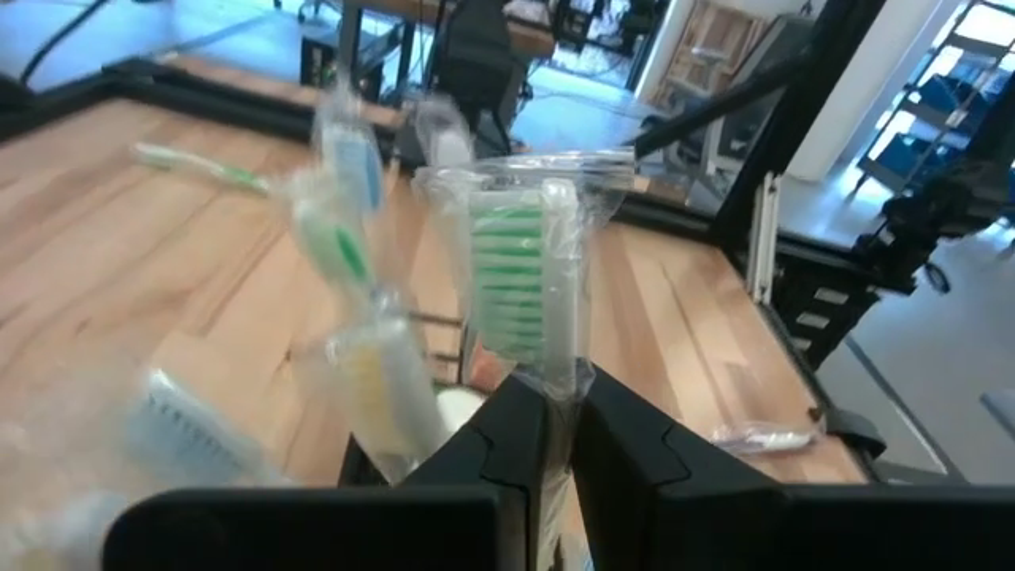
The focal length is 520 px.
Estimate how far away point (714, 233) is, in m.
0.648
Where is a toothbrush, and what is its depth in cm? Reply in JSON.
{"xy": [164, 157], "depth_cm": 46.3}
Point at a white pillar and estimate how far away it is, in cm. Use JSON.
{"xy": [885, 38], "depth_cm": 351.2}
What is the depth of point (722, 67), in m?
3.571
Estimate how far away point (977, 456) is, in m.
1.886
